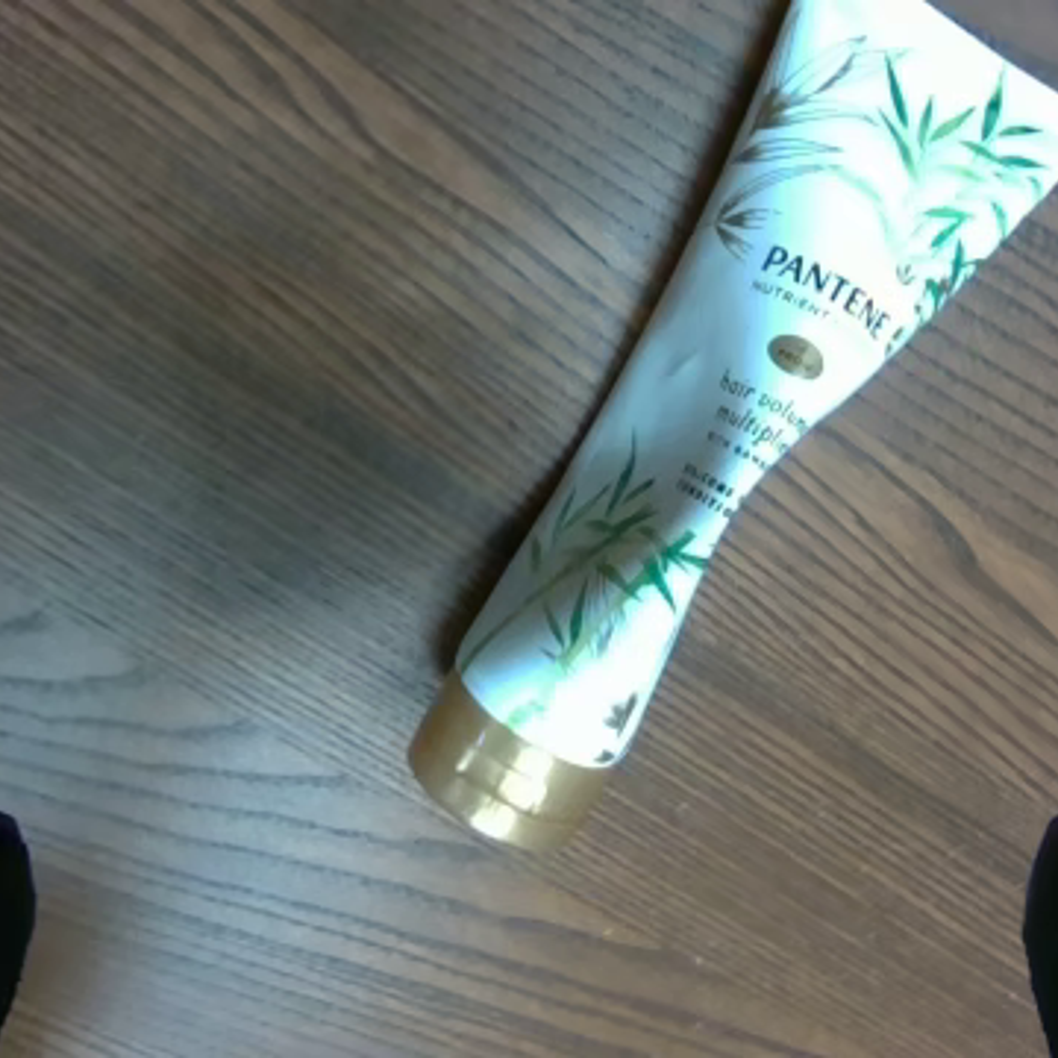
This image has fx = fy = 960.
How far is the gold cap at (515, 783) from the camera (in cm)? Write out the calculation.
Physical size ≈ 4.5 cm
Opposite edges: (421, 724), (580, 824)
Size in the image = sqrt((580 - 421)^2 + (824 - 724)^2) = 188 px
Distance = focal length * physical size / size in the image = 960 * 4.5 / 188 = 23.0 cm
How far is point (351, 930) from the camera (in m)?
0.295
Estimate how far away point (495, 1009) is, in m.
0.308
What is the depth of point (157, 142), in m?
0.220
